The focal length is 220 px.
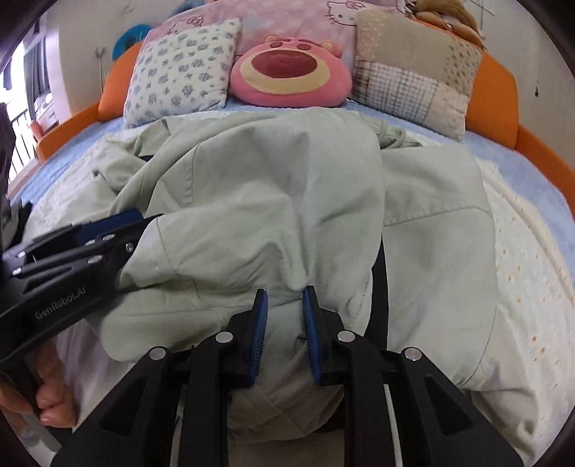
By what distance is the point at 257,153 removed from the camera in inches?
5.33

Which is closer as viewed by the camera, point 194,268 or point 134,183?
point 194,268

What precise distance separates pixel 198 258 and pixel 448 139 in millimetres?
687

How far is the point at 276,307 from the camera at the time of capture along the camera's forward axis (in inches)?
4.25

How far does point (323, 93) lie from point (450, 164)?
42.9 centimetres

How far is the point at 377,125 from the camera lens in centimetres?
22.2

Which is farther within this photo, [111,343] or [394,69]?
[394,69]

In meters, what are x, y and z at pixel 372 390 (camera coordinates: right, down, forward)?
(0.024, 0.043, 0.049)

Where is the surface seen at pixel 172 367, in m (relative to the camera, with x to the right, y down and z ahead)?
(-0.041, 0.045, 0.060)

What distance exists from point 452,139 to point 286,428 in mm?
737

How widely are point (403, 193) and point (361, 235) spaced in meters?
0.088

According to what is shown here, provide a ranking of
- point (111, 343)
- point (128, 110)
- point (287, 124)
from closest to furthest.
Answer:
1. point (111, 343)
2. point (287, 124)
3. point (128, 110)

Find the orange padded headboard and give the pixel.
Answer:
[499,93]

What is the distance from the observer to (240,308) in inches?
4.11

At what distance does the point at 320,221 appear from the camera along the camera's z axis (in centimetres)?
11.7

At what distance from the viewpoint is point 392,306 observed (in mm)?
110

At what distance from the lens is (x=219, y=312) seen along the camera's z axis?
0.102 meters

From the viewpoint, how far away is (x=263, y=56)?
441 millimetres
